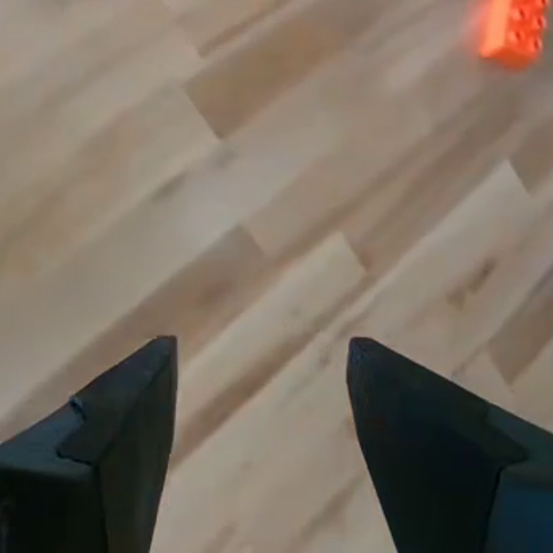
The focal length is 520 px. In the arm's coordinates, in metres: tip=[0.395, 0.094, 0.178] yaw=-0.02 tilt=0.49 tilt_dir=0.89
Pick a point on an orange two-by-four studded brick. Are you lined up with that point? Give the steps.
Orange two-by-four studded brick: at (517, 10)
Spot straight below the gripper: (137, 317)
Error right in the image: about 0.254 m
Error up in the image: about 0.206 m
Image right, in the arm's axes = (cos(yaw), sin(yaw)) = (cos(-0.02), sin(-0.02)) = (1.000, -0.020)
Image up, in the arm's axes = (-sin(yaw), cos(yaw)) = (0.020, 1.000)
Move = error right * image right + error up * image up = 0.254 * (1.000, -0.020) + 0.206 * (0.020, 1.000) = (0.258, 0.201) m
Goal = tip + move = (0.395, 0.094) + (0.258, 0.201) = (0.653, 0.295) m
Distance to move = sqrt(0.258^2 + 0.201^2) = 0.327 m
Lined up (within 0.02 m)? 0.327 >= 0.02, so no
